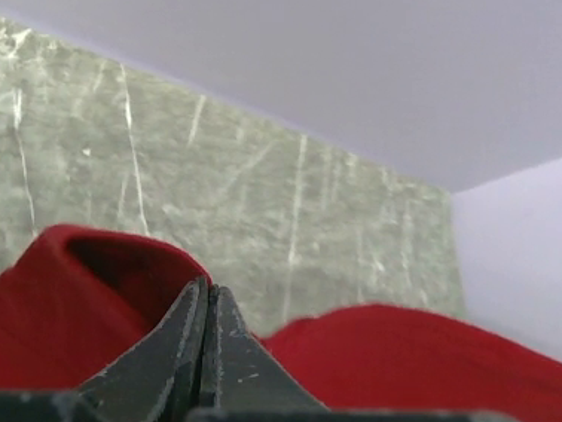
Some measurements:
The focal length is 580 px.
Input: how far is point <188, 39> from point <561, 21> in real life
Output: 32.4 centimetres
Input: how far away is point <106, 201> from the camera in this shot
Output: 45.6 centimetres
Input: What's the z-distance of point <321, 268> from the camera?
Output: 63.4 centimetres
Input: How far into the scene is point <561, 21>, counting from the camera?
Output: 52.6 centimetres
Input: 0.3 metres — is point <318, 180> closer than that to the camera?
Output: No
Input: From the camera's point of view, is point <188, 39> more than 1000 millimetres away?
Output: No
